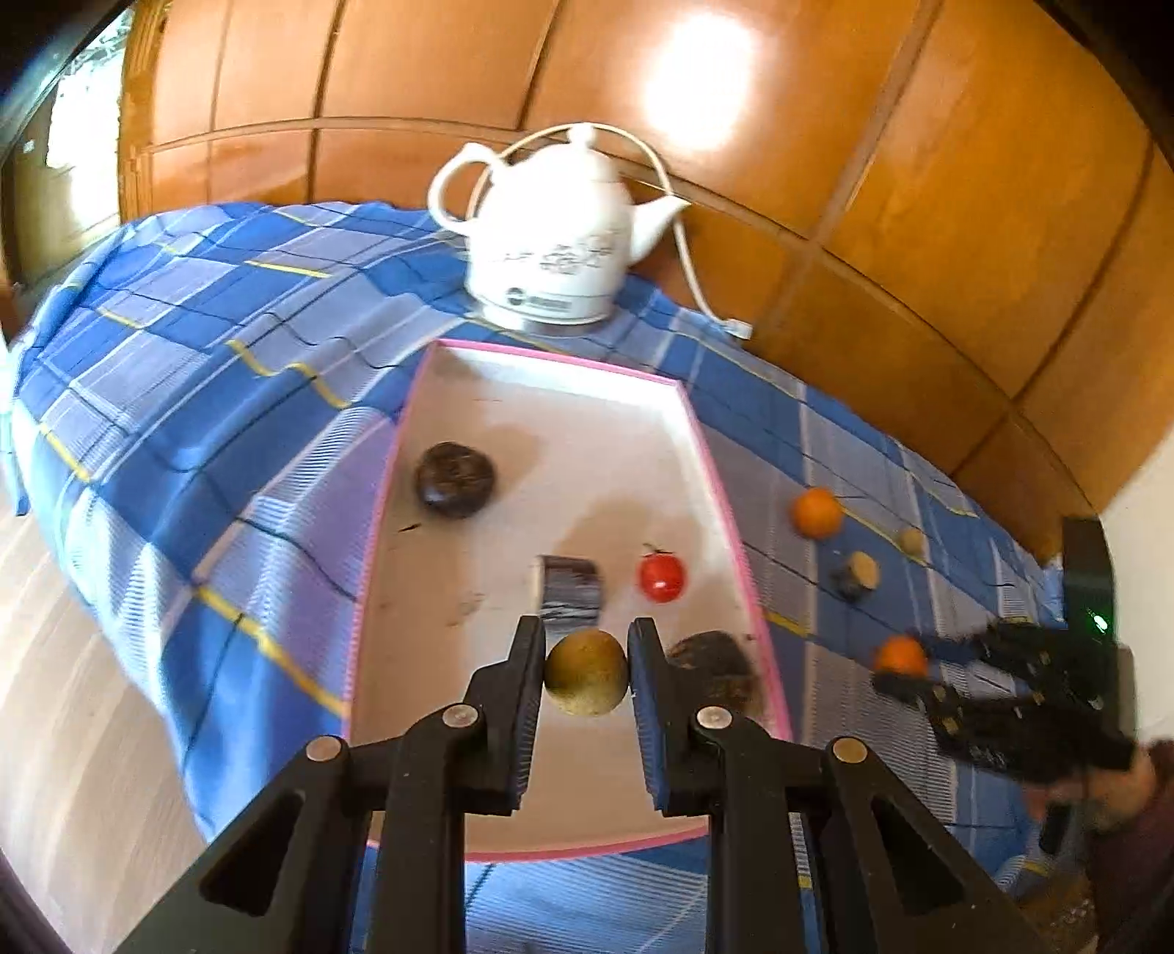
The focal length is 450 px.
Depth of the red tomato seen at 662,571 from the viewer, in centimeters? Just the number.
22.7
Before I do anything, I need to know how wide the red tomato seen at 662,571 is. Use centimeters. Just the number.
2.5
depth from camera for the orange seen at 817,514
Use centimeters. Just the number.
31.0
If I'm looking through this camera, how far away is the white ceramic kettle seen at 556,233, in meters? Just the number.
0.319
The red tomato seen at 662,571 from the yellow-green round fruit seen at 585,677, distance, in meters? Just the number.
0.131
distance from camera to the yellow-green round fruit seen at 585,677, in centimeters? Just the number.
10.2
